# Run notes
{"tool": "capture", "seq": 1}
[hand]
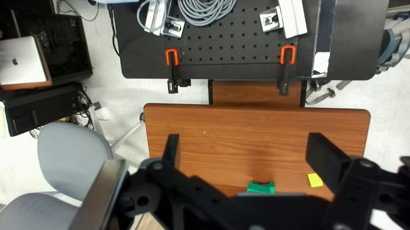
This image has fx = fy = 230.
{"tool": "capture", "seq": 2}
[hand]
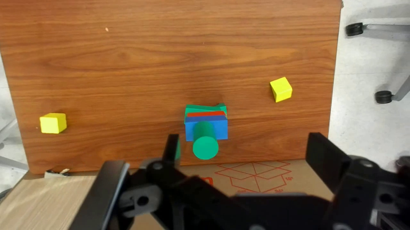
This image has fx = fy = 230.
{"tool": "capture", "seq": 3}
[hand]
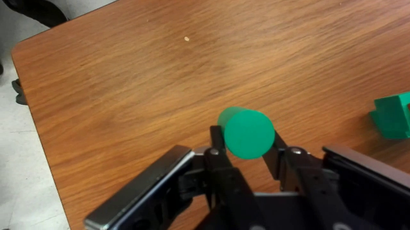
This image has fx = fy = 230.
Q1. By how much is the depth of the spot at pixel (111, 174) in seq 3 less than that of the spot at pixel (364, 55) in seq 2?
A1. 91.9 centimeters.

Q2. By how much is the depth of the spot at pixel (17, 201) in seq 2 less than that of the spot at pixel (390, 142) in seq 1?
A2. 80.4 centimeters.

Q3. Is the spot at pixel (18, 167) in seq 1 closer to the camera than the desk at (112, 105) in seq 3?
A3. No.

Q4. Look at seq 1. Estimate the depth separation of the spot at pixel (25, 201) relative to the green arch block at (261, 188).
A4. 58.4 centimeters.

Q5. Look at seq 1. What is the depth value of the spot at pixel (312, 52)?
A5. 50.4 centimeters.

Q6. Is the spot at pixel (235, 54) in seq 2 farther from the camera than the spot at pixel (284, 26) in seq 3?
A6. Yes.

